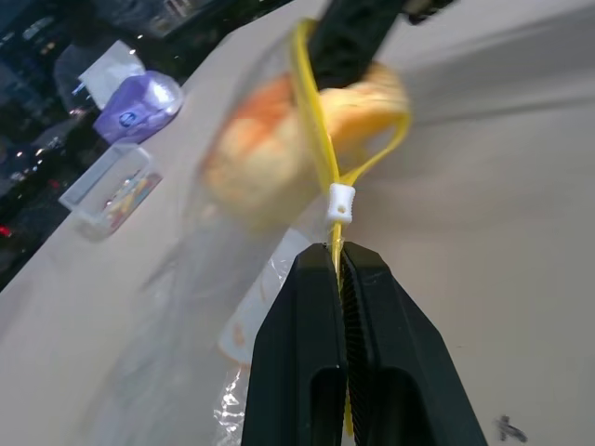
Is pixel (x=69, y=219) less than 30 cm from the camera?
nope

